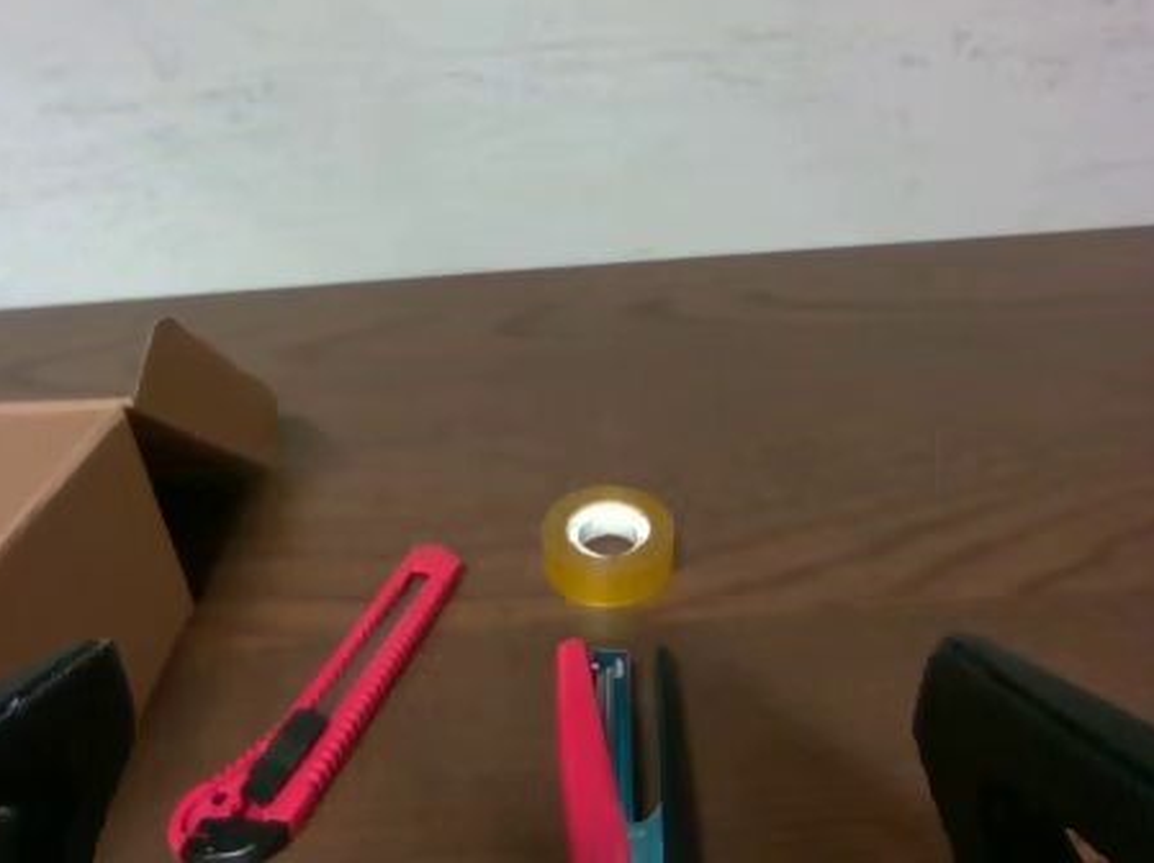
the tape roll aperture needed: 5.1 cm.
